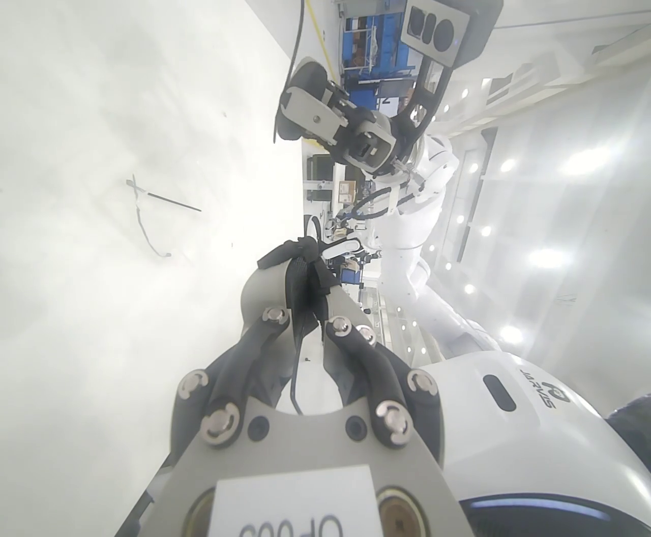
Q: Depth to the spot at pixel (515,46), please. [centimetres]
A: 383.4 centimetres.
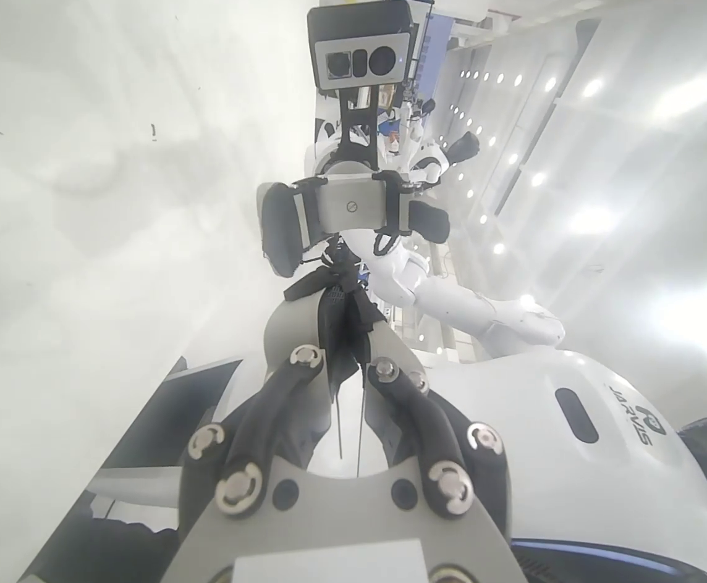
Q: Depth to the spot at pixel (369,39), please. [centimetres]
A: 17.6 centimetres.
